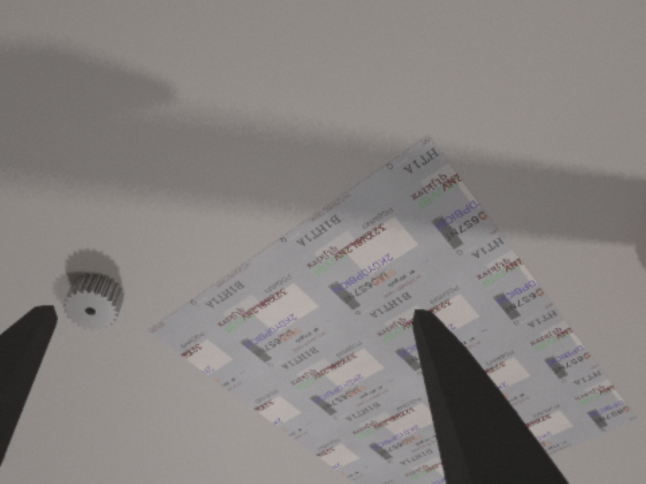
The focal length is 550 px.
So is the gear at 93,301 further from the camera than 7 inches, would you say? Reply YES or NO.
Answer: YES.
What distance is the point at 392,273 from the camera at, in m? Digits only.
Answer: 0.333
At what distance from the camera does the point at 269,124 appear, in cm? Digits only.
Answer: 27.5
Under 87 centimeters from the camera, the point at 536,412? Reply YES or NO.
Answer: YES.
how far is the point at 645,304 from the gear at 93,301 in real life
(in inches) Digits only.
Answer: 13.3
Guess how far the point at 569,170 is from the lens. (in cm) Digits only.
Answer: 30.0
